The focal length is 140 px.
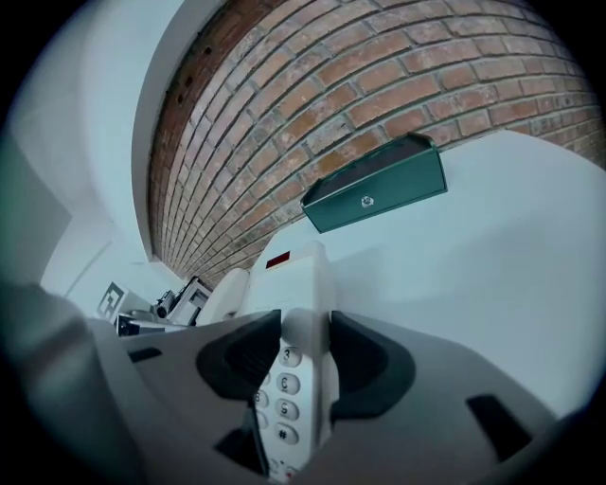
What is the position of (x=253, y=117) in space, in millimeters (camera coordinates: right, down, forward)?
(-142, -342, 307)

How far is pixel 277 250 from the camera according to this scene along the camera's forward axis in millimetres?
410

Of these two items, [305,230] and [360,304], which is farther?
[305,230]

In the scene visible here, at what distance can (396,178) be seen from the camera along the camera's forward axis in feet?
0.587

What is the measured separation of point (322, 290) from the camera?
0.113m

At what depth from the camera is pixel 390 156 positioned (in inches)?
8.17

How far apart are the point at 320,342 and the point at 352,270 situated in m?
0.112

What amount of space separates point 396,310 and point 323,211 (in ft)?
0.658

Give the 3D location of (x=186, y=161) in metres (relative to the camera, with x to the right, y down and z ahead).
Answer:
(-0.496, -0.337, 0.446)

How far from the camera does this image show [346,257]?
0.693 ft

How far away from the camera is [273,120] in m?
0.304

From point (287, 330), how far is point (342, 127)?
15.76 inches

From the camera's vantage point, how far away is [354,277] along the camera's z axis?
176mm

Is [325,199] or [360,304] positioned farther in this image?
[325,199]

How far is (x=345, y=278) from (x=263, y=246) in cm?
52.3

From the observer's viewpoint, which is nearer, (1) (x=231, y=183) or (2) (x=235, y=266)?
(1) (x=231, y=183)

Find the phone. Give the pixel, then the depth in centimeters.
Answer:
(297,284), 12.0 centimeters

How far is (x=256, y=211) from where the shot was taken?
0.522 meters
